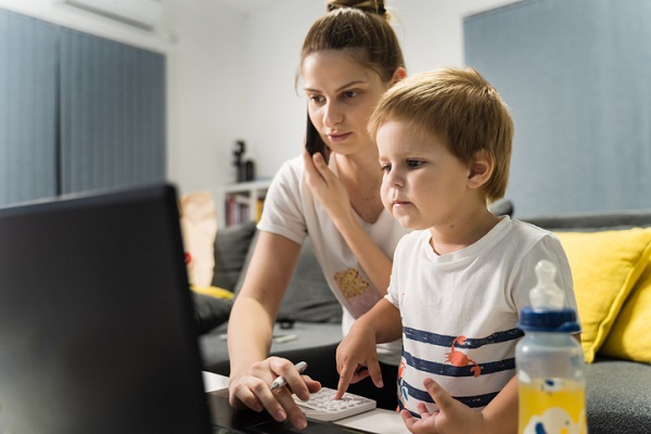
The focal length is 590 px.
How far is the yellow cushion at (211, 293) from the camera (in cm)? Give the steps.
Opposite edges: (190, 286), (233, 296)
True span ~ 19.5 cm
Span in the image = sqrt((233 - 190)**2 + (296 - 286)**2) = 44 px
Distance = focal length * true span / span in the image = 590 * 19.5 / 44 = 261.5 cm
